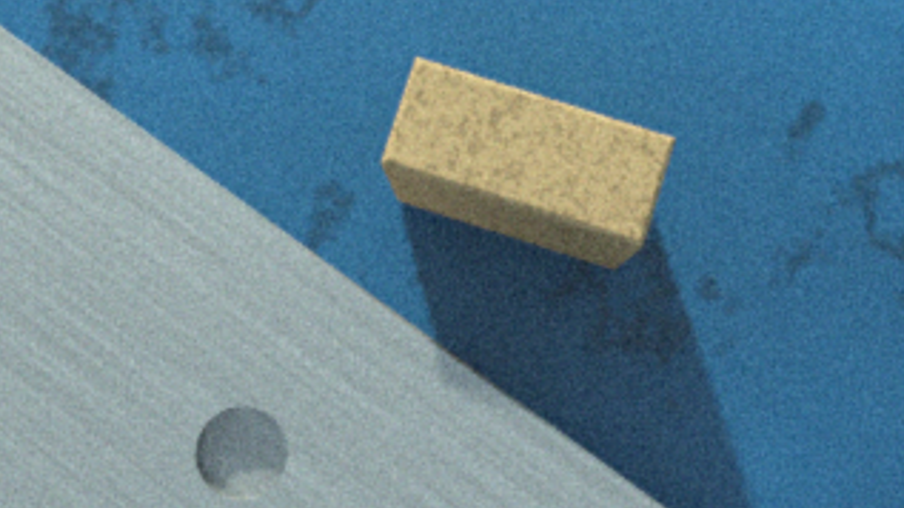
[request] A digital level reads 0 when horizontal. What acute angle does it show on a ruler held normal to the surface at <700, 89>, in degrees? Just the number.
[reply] 90
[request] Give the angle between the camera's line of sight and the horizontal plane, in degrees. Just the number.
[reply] 86
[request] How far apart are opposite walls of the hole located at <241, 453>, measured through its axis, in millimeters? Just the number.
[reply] 15
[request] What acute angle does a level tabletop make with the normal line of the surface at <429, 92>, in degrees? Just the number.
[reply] 90
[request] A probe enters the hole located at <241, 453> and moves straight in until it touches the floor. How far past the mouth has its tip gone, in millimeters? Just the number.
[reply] 6
